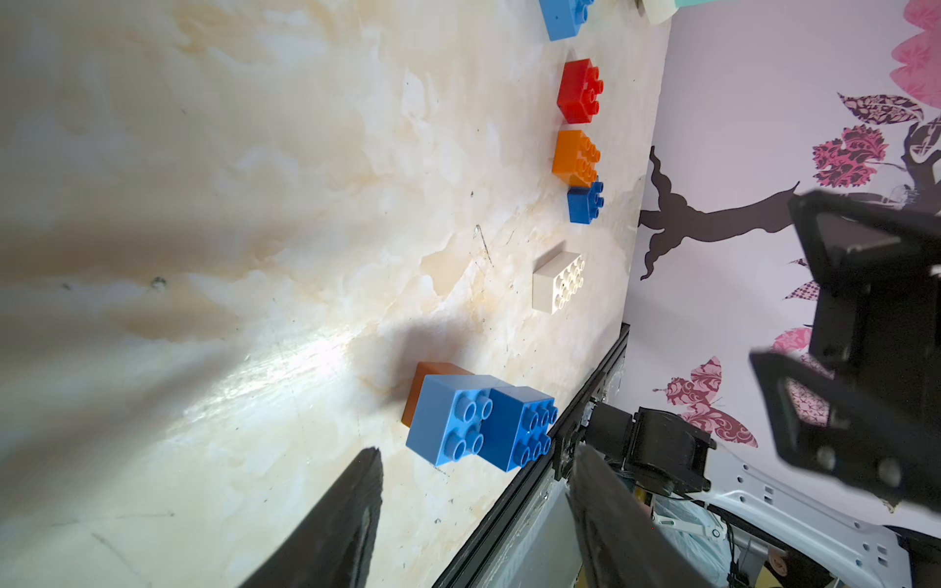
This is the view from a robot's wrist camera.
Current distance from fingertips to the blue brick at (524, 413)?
The gap is 66 mm.
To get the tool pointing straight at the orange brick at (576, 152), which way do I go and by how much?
About 80 mm right and 57 mm up.
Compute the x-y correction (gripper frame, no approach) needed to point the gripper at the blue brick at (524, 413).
It's 24 mm right and 34 mm down in the gripper's frame.
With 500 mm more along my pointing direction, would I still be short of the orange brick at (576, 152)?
no
